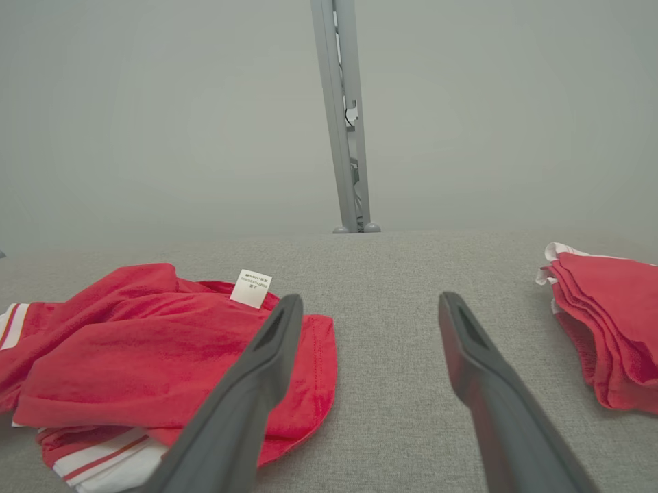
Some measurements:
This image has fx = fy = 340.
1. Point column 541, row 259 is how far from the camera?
14.4 inches
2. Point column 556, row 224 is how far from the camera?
28.2 inches
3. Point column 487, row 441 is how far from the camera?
2.5 inches
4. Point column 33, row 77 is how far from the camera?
29.4 inches
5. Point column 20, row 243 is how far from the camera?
38.7 inches
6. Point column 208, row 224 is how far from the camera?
33.8 inches
